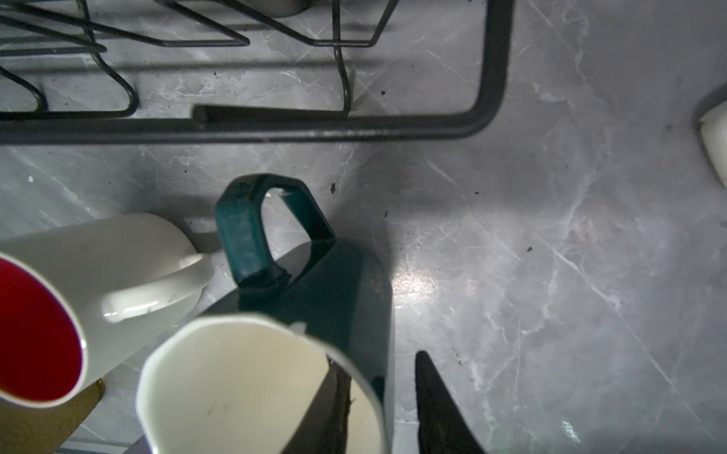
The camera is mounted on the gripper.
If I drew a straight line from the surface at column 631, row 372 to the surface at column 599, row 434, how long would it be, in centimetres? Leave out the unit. 5.5
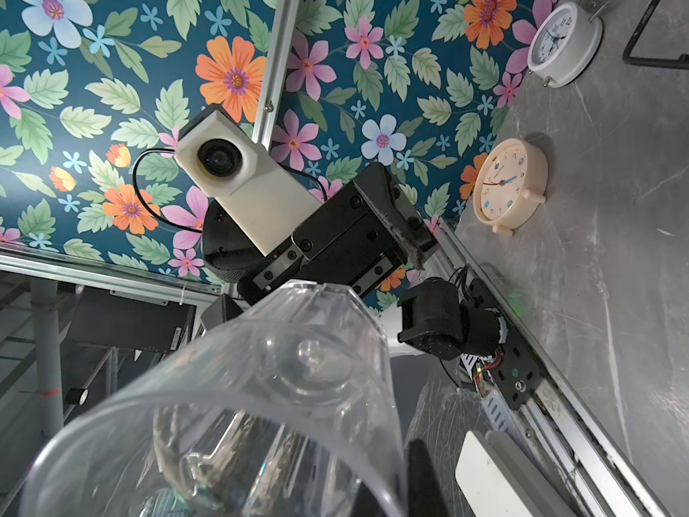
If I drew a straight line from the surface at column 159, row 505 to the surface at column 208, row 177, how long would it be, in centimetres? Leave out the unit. 14.6
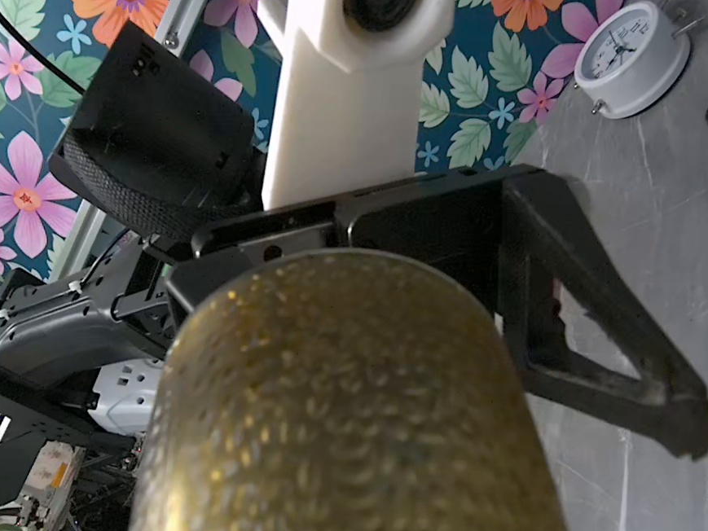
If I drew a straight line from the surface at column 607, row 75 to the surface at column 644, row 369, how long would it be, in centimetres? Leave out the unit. 42.8
